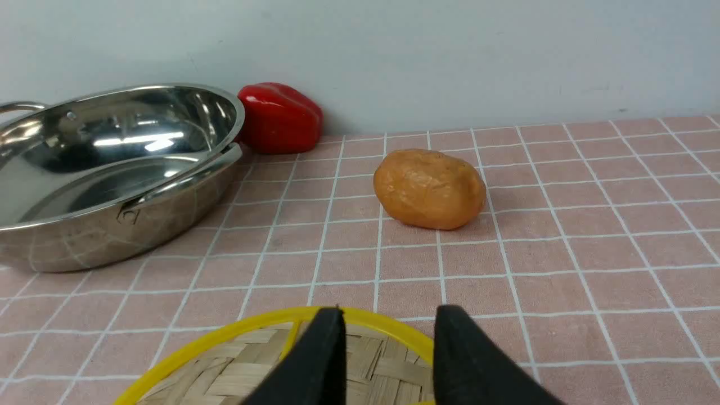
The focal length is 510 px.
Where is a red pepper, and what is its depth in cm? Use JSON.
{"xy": [283, 116], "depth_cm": 53.8}
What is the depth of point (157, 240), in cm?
43.6
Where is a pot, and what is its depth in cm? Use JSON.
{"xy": [118, 158], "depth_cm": 56.0}
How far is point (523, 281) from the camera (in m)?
0.35
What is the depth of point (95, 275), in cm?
41.8
